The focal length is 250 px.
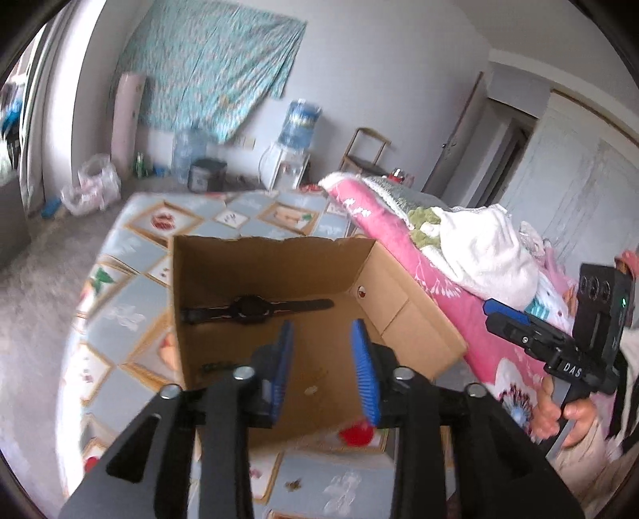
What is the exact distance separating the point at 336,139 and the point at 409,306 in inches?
81.17

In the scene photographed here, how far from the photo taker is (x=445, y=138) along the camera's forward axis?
220.4cm

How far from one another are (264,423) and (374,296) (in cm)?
33.0

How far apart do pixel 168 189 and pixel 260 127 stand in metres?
0.886

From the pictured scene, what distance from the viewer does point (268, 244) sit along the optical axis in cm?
28.3

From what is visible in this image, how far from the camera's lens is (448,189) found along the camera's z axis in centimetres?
256.6

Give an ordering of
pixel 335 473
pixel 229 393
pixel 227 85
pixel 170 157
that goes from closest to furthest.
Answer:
1. pixel 229 393
2. pixel 335 473
3. pixel 227 85
4. pixel 170 157

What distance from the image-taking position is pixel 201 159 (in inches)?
59.87

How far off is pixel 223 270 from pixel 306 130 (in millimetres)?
1769

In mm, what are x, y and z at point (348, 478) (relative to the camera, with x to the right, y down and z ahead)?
(30, 219, 187)

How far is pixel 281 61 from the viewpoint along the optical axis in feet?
4.463

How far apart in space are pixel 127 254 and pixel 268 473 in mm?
362

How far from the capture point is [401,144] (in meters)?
2.168

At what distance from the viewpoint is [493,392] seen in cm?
32.1

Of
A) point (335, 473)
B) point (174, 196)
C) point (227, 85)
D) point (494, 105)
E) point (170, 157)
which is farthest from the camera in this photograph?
point (494, 105)

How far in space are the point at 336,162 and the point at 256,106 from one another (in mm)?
902

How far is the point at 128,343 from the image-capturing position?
0.212m

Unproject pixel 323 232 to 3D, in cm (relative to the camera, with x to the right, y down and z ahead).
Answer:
(0.9, -8.3, 56.0)

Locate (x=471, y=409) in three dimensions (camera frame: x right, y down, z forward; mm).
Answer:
(48, 45, 58)

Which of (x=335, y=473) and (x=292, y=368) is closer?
(x=335, y=473)

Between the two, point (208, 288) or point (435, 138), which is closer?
point (208, 288)

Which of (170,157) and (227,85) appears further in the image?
(170,157)

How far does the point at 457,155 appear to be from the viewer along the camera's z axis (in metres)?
2.236
